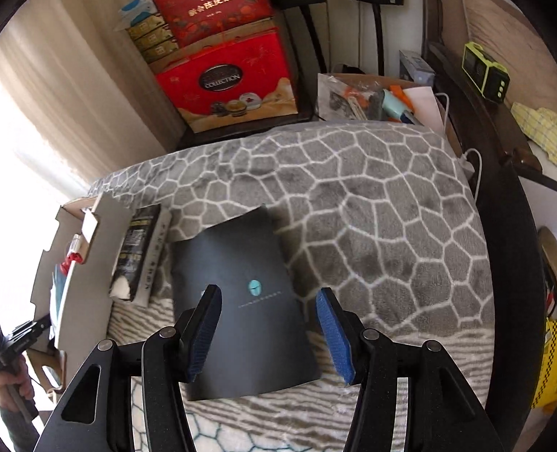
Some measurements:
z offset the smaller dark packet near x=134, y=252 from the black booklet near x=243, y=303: 3 cm.
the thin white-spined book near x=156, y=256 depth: 19 cm.
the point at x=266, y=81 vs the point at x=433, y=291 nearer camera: The point at x=433, y=291.
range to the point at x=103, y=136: 36 cm.
